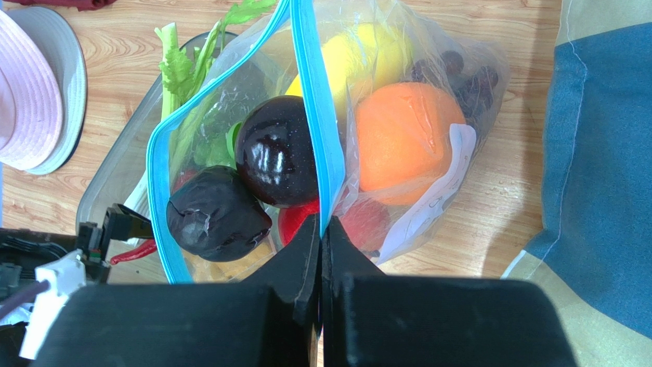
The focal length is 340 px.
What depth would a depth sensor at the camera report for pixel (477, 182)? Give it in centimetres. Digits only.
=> 32.2
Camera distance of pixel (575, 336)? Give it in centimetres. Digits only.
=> 20.0
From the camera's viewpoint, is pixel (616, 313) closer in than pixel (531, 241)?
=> Yes
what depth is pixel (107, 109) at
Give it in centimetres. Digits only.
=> 49.6
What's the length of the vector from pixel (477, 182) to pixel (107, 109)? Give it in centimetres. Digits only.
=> 51.7
